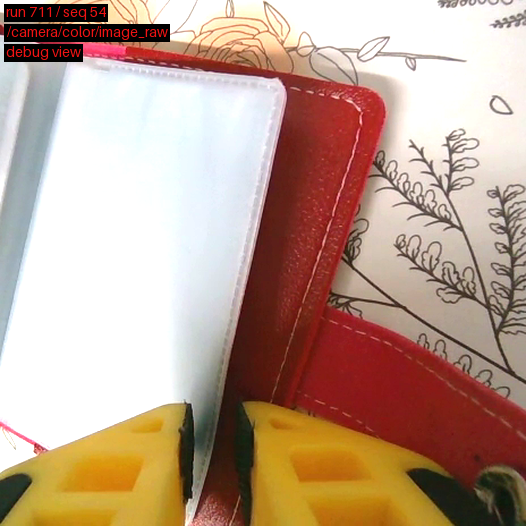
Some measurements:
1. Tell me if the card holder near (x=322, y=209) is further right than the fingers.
Yes
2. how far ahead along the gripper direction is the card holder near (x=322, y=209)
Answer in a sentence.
Along where the gripper points, the separation between its tips and the card holder near (x=322, y=209) is 1.1 centimetres.
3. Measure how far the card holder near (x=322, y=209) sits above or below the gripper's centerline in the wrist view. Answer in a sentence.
In the tool frame, the up-or-down offset from the tool line to the card holder near (x=322, y=209) is 4.3 centimetres up.
